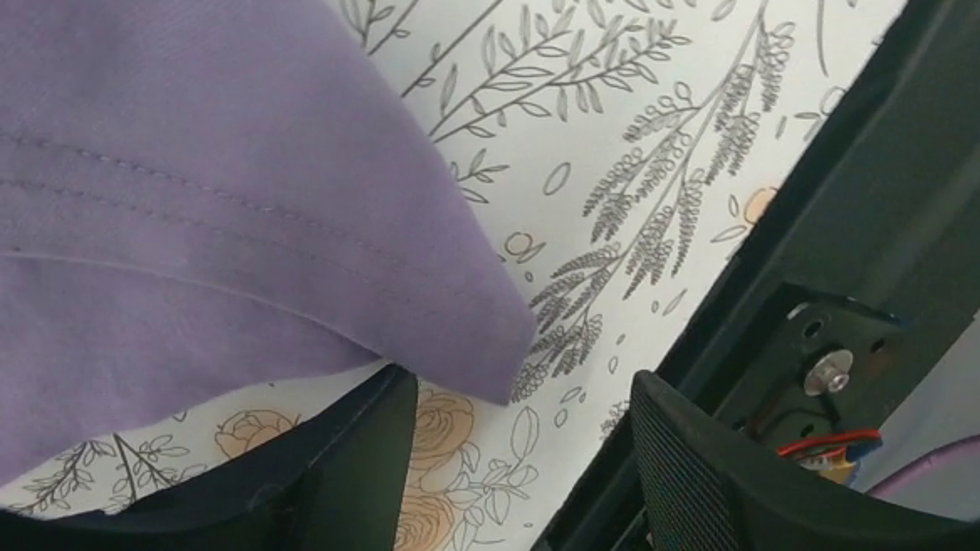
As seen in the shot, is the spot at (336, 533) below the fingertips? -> Yes.
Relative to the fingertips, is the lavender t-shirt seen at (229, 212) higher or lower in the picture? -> Higher.
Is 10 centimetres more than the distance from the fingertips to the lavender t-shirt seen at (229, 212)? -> Yes.
